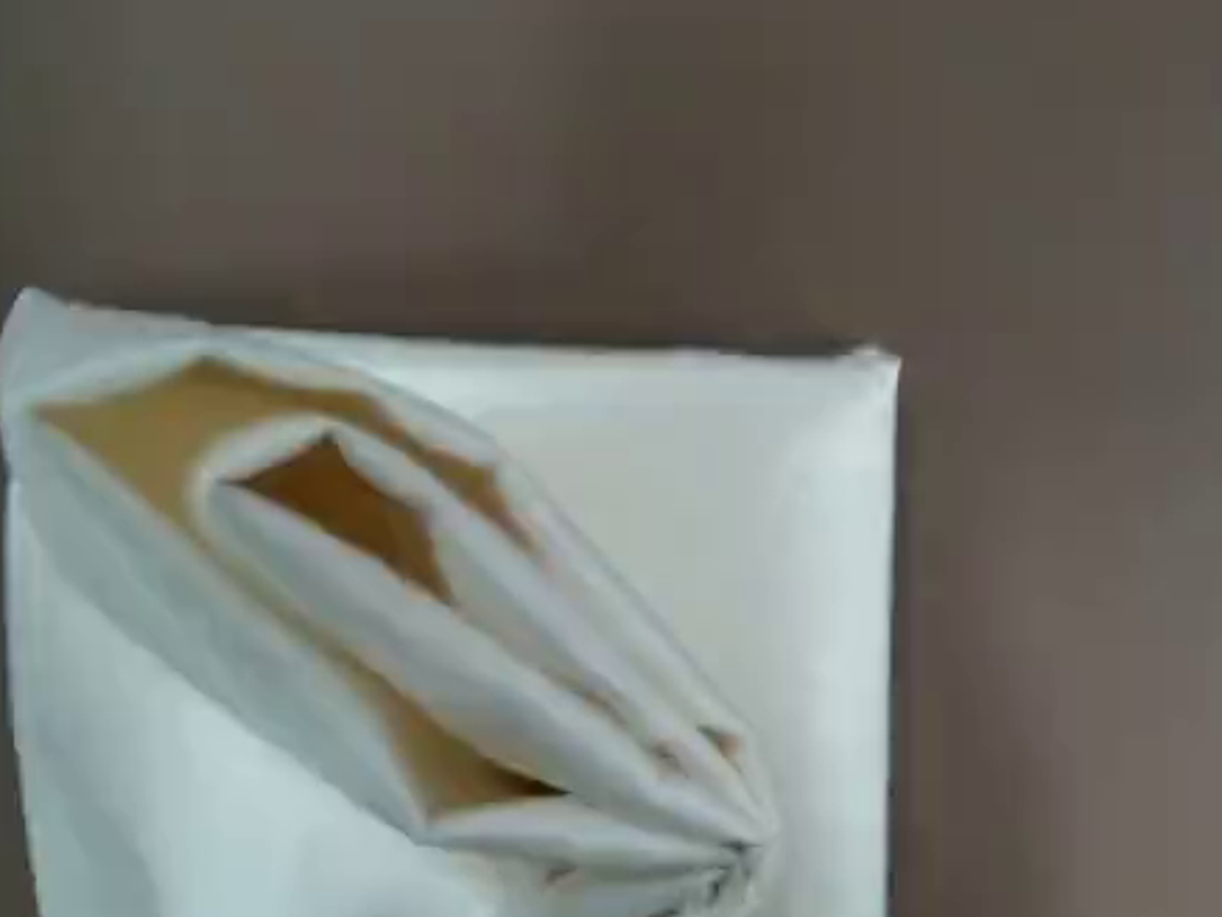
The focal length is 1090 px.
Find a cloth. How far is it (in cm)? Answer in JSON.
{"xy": [236, 865], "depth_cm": 16.9}
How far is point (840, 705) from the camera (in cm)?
19.6
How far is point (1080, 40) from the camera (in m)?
0.189
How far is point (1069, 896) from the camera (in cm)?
22.4
